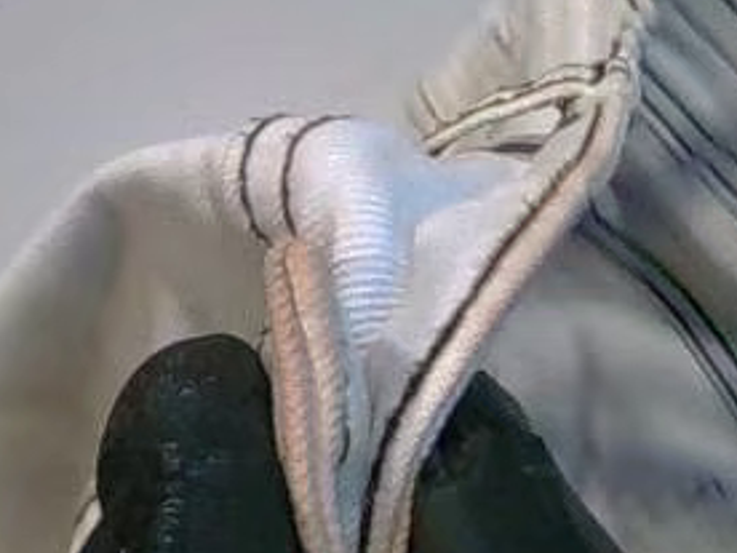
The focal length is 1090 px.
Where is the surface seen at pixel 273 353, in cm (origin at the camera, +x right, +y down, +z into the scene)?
(-0.7, 0.5, 7.4)

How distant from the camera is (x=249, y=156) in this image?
0.330 ft

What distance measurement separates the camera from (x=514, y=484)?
0.065m

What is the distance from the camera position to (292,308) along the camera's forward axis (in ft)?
0.249

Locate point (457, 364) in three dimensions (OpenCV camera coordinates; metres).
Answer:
(0.006, 0.006, 0.071)

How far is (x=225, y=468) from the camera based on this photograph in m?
0.064

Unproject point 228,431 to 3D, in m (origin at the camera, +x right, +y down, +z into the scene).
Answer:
(-0.009, 0.010, 0.067)

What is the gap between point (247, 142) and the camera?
0.335ft

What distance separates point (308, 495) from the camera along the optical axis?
65 millimetres

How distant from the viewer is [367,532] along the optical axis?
6.6cm

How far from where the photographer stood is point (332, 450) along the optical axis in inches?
2.64

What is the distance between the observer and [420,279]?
0.258ft
